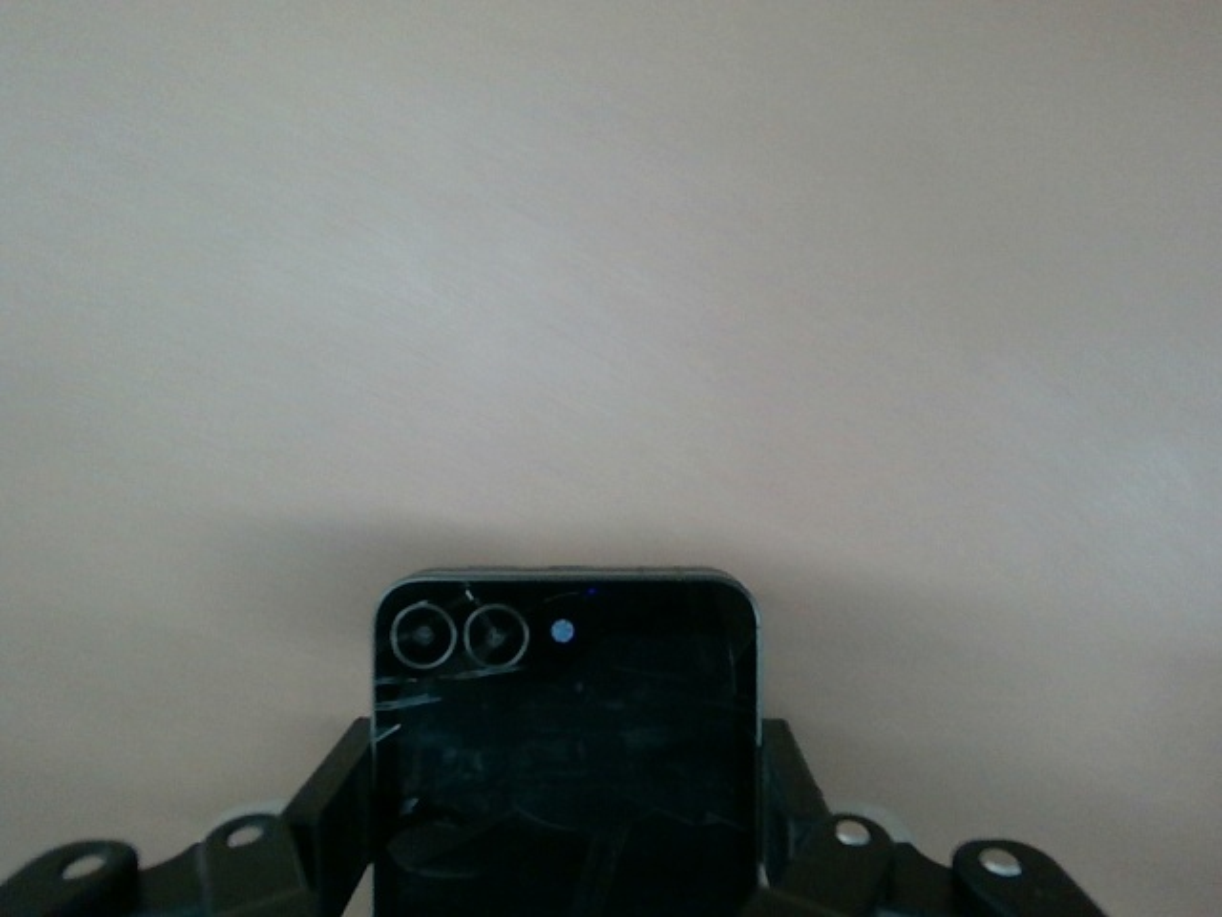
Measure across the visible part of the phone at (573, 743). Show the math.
Real size ≈ 6.9 cm
Edge pixels: (373, 743), (758, 743)
Apparent size = 758 - 373 = 385 px
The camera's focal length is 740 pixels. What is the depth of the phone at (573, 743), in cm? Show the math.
Depth = focal length · real size / apparent size = 740 · 6.9 / 385 = 13.3 cm
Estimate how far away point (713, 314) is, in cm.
21.1
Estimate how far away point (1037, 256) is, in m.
0.22
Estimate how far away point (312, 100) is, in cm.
20.0
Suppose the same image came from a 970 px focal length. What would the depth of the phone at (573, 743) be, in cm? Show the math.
Depth = focal length · real size / apparent size = 970 · 6.9 / 385 = 17.4 cm
